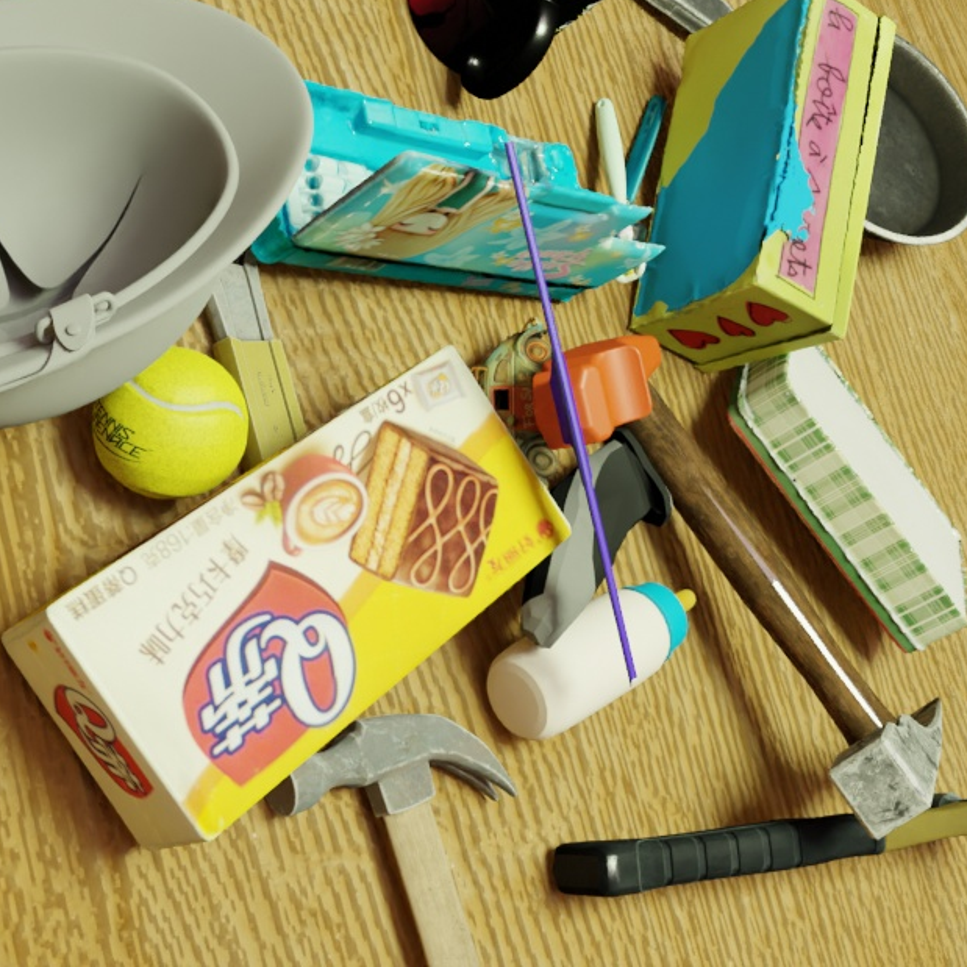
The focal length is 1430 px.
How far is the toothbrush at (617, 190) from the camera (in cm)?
86.6
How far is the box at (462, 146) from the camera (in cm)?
73.2
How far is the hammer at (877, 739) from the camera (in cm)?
83.4
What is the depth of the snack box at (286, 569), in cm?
61.8
